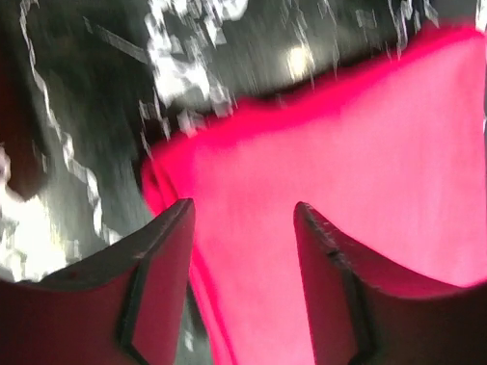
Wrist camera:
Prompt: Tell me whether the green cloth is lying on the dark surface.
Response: The cloth is pink, not green.

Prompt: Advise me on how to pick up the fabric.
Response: Pinch an edge gently and lift slowly.

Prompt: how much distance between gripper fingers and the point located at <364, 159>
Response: 10.2 cm.

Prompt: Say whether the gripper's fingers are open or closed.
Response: The gripper's fingers are open, with a gap between them.

